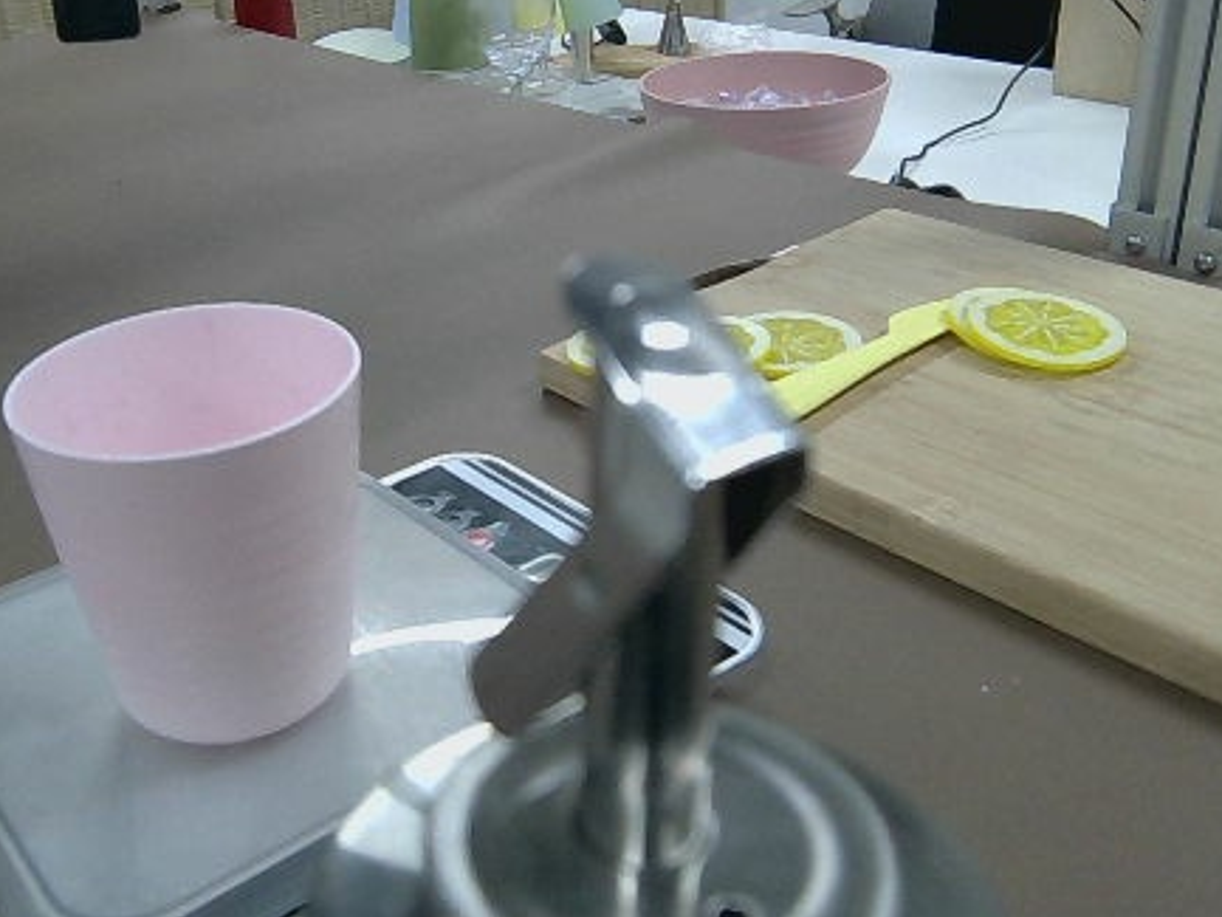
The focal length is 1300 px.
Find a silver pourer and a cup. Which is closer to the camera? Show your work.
Silver pourer: pixel (642, 873), depth ≈ 15.7 cm
Cup: pixel (230, 402), depth ≈ 32.5 cm
Comparison: 15.7 < 32.5
Answer: silver pourer
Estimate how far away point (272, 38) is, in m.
1.30
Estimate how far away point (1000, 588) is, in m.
0.39
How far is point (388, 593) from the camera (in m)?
0.35
